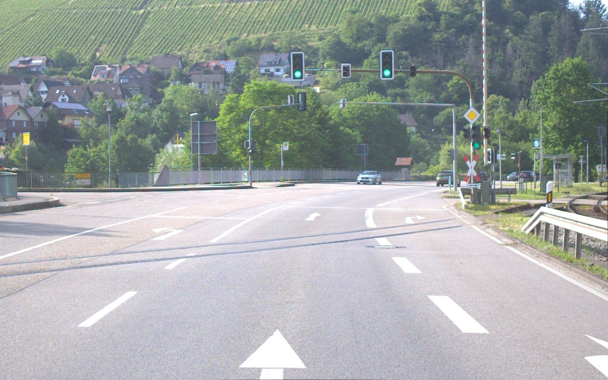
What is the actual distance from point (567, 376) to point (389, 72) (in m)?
41.2

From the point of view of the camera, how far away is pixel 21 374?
8137 mm

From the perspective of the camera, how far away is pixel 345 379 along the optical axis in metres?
8.14

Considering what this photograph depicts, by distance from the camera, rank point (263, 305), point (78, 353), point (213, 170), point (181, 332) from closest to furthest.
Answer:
point (78, 353)
point (181, 332)
point (263, 305)
point (213, 170)

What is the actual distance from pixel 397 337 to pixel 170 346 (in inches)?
85.1

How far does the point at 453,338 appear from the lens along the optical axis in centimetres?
1018

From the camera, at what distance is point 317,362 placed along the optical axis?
8.89 meters

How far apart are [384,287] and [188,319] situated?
4.04m

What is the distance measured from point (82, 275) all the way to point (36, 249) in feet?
17.1

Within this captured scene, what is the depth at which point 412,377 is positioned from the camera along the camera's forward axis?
825cm

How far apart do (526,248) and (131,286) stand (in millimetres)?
11364

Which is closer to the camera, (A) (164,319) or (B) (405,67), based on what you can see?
(A) (164,319)

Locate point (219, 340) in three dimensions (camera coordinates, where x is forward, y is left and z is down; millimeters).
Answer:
(9793, 747, 1383)

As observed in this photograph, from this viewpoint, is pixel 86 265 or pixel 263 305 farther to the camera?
pixel 86 265

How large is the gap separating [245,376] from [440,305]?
200 inches

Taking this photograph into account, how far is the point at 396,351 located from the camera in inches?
370

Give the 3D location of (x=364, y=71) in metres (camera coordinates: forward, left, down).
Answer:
(49.65, -2.83, -5.24)

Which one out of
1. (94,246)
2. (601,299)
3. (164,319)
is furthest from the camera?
(94,246)

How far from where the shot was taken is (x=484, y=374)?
8492 mm

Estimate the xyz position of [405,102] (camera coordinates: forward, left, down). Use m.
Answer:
(74.42, -7.11, -5.67)

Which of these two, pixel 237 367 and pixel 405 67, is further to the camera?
pixel 405 67

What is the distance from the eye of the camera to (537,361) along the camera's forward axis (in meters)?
9.07

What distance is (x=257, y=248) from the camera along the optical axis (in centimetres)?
2208
